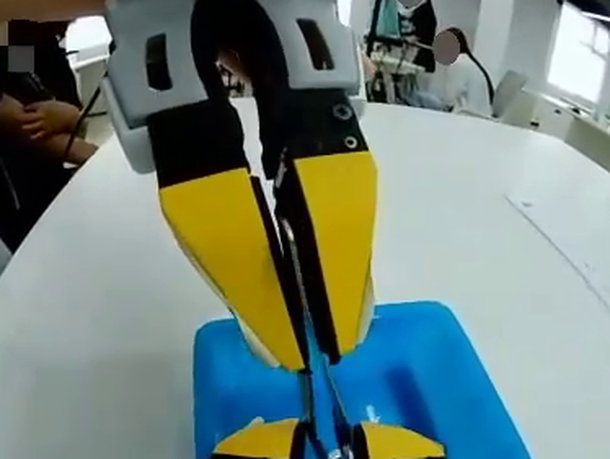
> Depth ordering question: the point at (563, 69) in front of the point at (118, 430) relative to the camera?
No
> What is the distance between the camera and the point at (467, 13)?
350.2 cm
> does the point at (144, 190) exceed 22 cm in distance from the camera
Yes
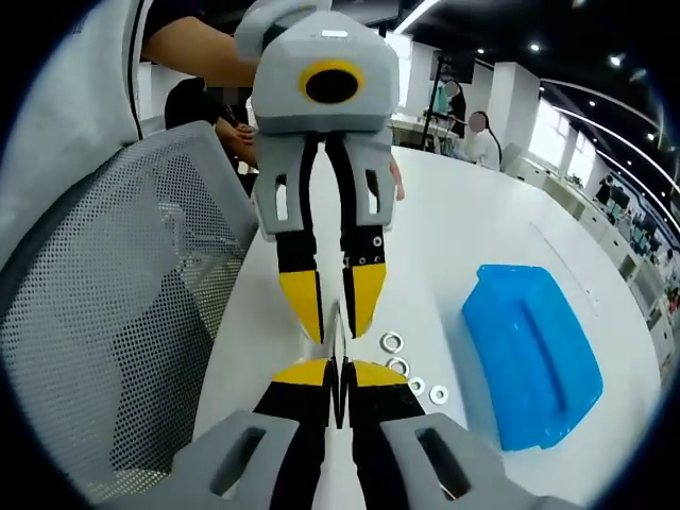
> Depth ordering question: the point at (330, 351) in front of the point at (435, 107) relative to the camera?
Yes
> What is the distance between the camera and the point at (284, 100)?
8.6 cm
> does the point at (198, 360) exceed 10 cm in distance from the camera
Yes
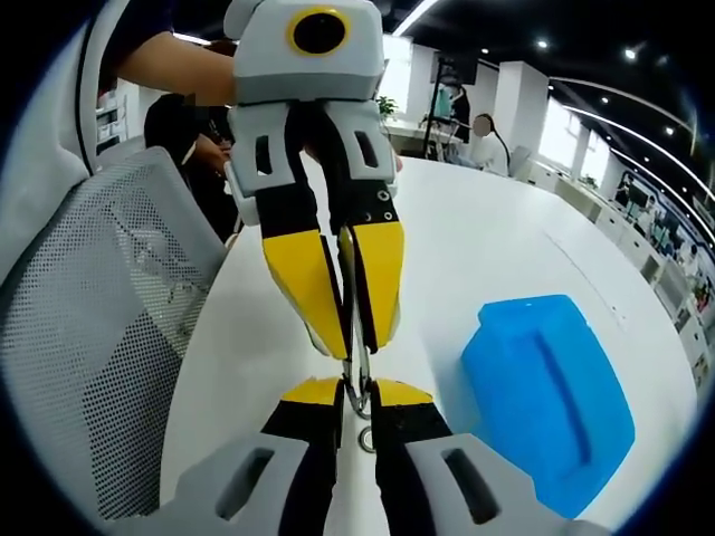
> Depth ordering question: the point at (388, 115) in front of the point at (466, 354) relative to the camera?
No
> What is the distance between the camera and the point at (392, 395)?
8.9 cm
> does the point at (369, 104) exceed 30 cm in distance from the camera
No
